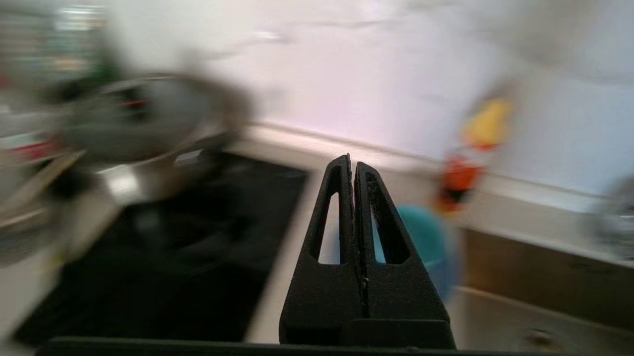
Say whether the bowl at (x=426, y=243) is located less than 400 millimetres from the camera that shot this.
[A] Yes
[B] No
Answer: B
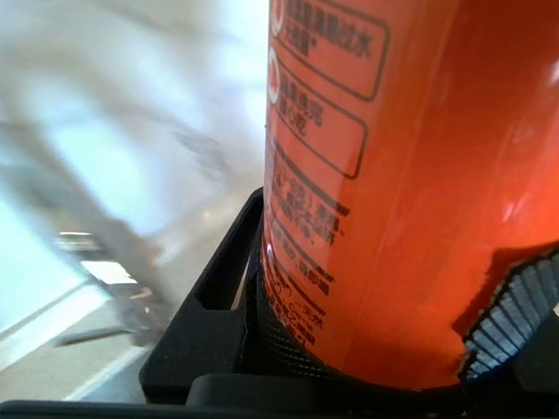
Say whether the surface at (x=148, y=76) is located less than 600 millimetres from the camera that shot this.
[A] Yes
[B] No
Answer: A
